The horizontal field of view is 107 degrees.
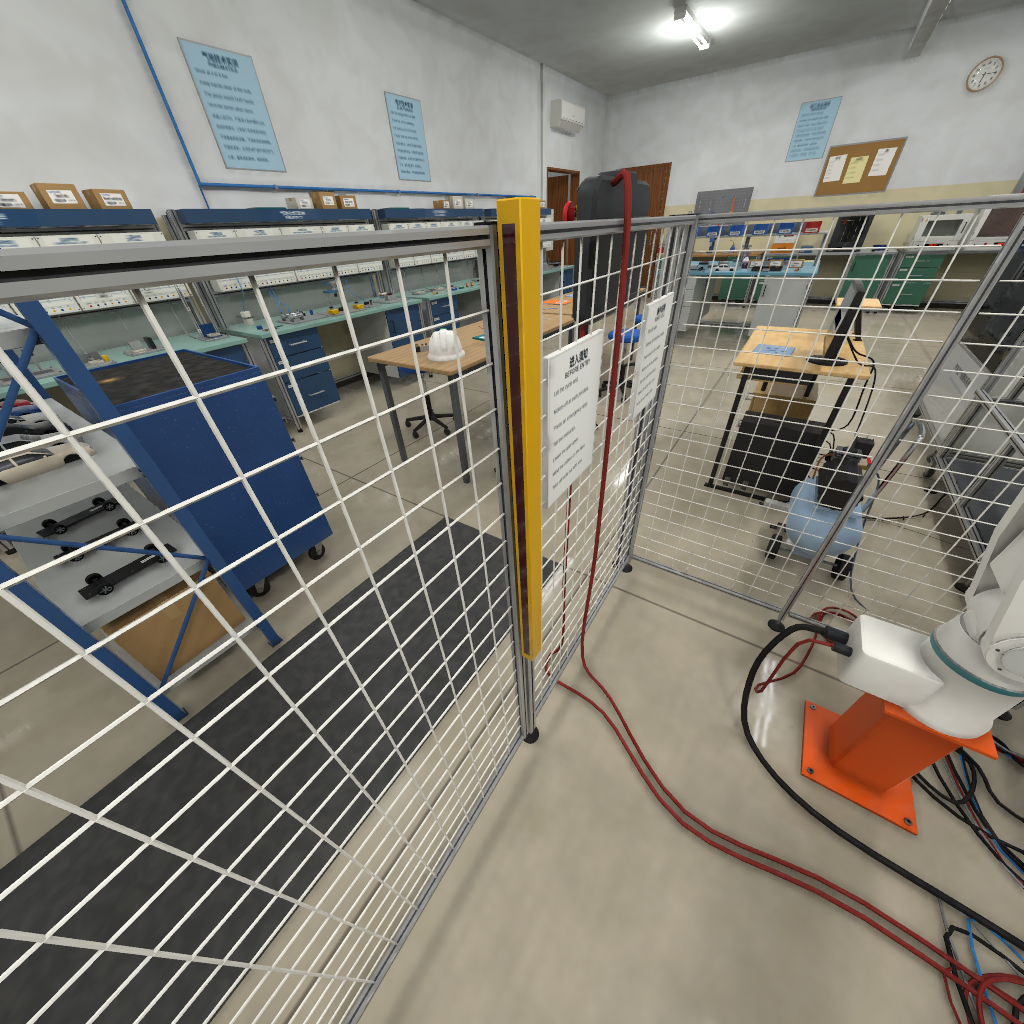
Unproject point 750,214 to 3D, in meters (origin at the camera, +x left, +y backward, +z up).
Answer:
(-0.599, -0.939, 0.747)

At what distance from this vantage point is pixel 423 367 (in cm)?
209.8

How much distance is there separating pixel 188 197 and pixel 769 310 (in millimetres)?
5722

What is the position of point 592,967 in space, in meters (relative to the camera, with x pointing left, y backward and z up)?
(-0.183, -0.851, -1.036)

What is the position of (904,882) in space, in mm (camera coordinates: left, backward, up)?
(-979, -933, -924)

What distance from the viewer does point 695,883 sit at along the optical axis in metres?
0.950

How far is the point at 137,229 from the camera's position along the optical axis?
8.249 ft

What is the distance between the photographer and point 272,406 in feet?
4.983

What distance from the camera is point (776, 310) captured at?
4.408m

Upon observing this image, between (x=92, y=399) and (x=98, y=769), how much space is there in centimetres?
120.3

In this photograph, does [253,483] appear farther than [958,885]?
Yes

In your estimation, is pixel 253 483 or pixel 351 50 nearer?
pixel 253 483

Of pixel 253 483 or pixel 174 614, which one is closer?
pixel 174 614

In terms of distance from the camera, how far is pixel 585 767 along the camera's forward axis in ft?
3.818

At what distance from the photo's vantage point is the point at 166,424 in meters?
1.262

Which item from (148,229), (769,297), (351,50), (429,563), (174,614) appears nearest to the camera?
(174,614)

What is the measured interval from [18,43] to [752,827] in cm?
497.2

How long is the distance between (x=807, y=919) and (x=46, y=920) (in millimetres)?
1890

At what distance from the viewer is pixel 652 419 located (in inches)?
52.57

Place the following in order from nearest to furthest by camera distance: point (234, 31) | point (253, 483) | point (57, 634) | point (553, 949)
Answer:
point (57, 634) < point (553, 949) < point (253, 483) < point (234, 31)

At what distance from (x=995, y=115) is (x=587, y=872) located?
9.419 metres

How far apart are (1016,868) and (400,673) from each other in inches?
70.60

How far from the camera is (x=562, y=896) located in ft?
3.093
